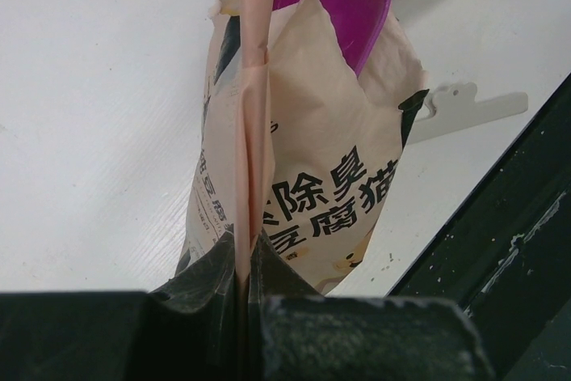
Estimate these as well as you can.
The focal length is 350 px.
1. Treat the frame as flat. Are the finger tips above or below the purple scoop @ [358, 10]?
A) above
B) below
B)
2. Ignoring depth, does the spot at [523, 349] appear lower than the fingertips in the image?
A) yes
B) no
A)
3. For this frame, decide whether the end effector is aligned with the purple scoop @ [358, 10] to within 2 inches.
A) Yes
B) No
B)
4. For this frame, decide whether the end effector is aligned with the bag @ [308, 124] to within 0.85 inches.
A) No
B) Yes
A)
